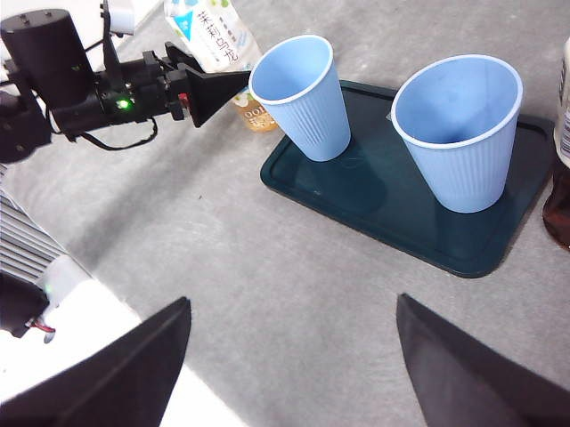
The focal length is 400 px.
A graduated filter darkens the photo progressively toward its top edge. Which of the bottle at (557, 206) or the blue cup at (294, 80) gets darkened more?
the blue cup

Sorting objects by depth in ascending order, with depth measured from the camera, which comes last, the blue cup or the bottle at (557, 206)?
the blue cup

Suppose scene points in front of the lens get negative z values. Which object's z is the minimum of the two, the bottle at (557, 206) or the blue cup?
the blue cup

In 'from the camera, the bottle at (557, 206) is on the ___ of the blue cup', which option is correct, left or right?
right

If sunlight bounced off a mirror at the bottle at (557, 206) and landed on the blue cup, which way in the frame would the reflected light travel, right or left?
left

